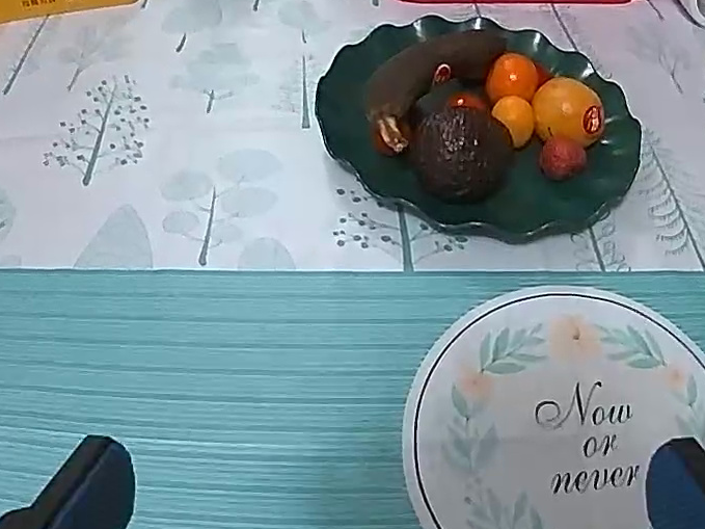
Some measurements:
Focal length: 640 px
Grasp planning: width of the avocado @ [464, 150] (centimeters)? ~6.5 cm
Tell me how far it is between the yellow fruit @ [568, 107] and the avocado @ [464, 150]. I need it in centimeters. ~10.2 cm
What is the distance between the camera and the avocado @ [464, 150] (centimeters)? ~38.2 cm
